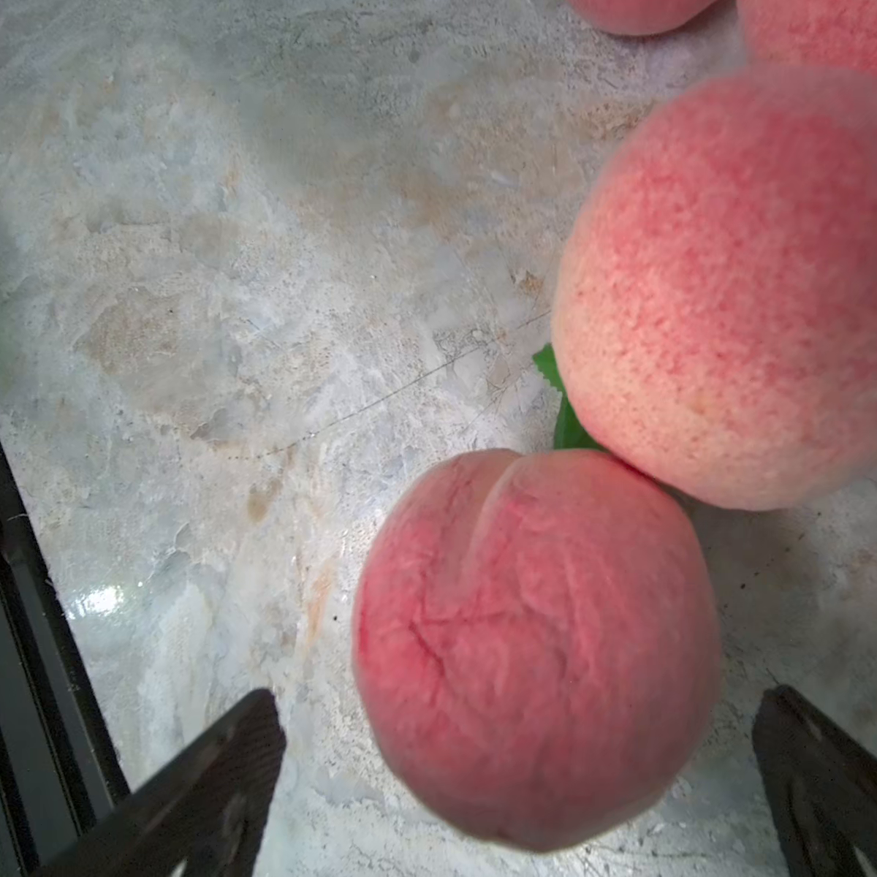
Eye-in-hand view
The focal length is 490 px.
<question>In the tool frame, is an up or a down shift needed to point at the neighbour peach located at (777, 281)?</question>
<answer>In the end effector's frame, pointing straight at the neighbour peach located at (777, 281) requires the gripper to move up.</answer>
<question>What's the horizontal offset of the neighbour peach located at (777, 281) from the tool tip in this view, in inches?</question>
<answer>Measured sideways from the fingers, the position of the neighbour peach located at (777, 281) is 1.4 in right.</answer>
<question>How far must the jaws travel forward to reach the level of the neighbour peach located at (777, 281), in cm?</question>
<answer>Depth-wise, along the approach, the neighbour peach located at (777, 281) lies in front of the fingers by 0.7 cm.</answer>
